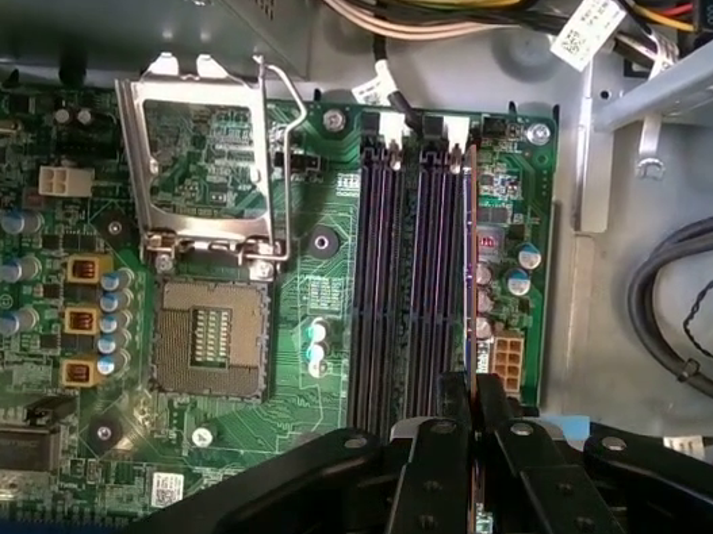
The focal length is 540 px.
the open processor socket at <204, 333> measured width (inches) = 1.6
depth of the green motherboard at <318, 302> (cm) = 19.2
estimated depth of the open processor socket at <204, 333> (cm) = 19.1
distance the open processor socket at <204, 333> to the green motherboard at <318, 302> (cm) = 4.3
